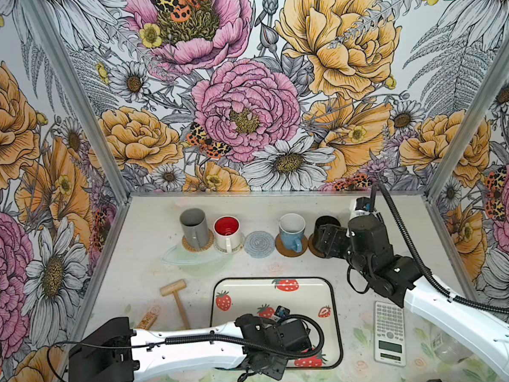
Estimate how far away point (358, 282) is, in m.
1.006
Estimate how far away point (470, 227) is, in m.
1.065
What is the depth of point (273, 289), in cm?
98.3
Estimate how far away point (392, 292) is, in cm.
57.1
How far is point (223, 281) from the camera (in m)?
0.984
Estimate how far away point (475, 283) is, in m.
1.037
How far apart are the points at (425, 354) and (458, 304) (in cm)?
44.0
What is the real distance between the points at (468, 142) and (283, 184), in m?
0.644
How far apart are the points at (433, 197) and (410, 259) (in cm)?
81.0
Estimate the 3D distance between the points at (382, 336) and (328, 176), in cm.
61.0
